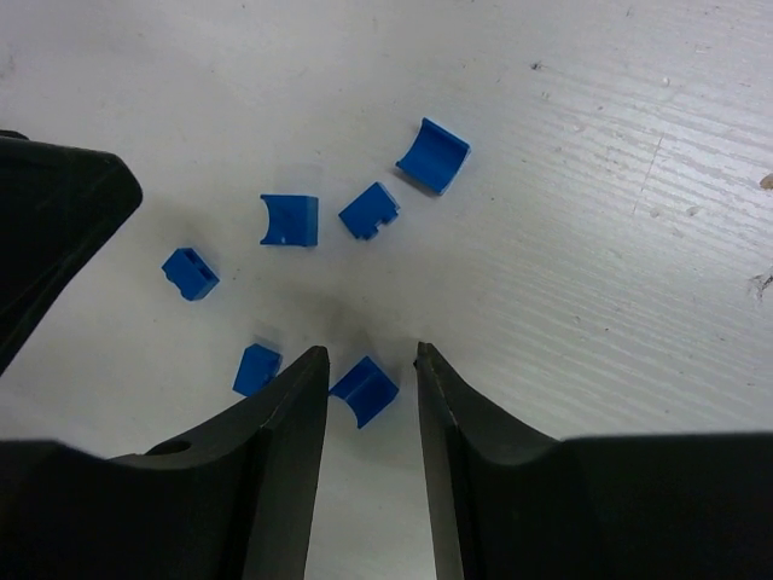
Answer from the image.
To push the tiny dark blue lego @ (x=186, y=271) away from the tiny blue brick @ (x=366, y=389), should I put my hand on the right or left side of the tiny dark blue lego @ (x=186, y=271), as seen from the camera? -> right
If this photo were rotated a quarter turn anticlockwise, which part would the tiny dark blue lego @ (x=186, y=271) end up in, bottom or top? -> bottom
With y measured upward from the image's bottom edge, which of the tiny blue brick @ (x=366, y=389) or the small blue brick @ (x=294, y=214) comes first when sorting by y ascending? -> the tiny blue brick
